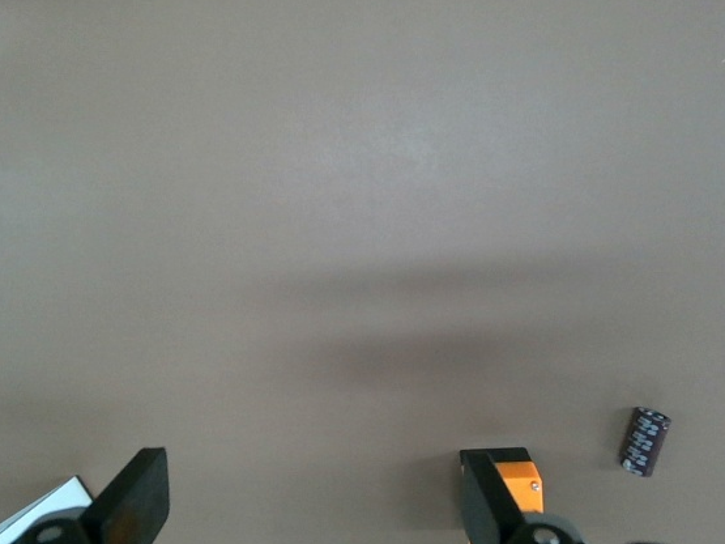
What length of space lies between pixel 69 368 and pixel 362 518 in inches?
15.01

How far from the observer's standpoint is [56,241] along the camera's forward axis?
559mm

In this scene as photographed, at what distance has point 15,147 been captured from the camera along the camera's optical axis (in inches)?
21.64

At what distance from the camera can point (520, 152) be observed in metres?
0.49

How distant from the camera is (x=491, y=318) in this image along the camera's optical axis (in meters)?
0.52

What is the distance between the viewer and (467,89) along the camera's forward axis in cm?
49.1

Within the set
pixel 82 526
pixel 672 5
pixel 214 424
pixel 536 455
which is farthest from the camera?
pixel 214 424

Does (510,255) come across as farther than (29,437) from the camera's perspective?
No

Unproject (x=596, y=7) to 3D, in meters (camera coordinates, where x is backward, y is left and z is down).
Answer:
(-0.469, -0.215, -0.244)

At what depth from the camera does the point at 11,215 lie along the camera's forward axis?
561mm

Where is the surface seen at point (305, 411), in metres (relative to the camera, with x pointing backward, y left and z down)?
(-0.554, 0.064, 0.154)

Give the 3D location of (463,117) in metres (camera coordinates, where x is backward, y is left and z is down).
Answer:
(-0.495, -0.098, -0.150)

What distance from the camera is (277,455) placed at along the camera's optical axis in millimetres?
566

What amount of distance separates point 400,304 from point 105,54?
15.94 inches

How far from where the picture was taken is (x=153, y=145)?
1.746 ft

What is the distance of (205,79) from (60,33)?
16.7cm

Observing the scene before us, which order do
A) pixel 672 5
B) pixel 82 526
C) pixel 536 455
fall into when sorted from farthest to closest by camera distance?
pixel 536 455, pixel 672 5, pixel 82 526

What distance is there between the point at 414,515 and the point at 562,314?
27.4 centimetres

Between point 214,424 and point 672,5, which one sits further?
point 214,424

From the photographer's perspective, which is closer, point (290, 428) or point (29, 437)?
point (290, 428)

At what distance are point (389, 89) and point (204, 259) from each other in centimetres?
26.2

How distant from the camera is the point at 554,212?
498 mm
